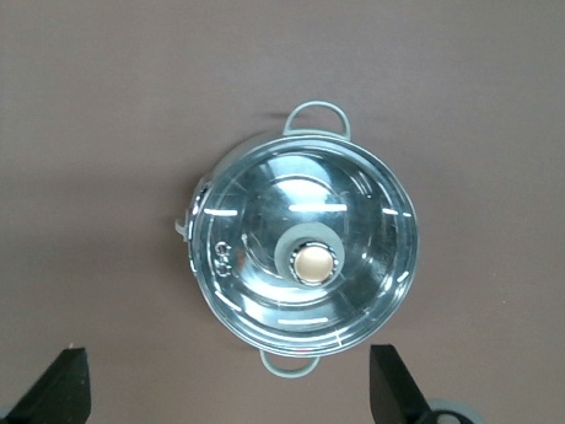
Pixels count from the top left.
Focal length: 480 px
What depth would a depth sensor at the camera report for pixel (539, 403)? Roughly is fine.
~72 cm
How far from the camera would you say pixel (23, 423) is? Roughly is fine.
~11 cm
How much is the distance from pixel (23, 423) to pixel (84, 127)? Roughly is fine.
~54 cm
Pixel (490, 422) and pixel (82, 143): distance? Roughly is fine.
~70 cm
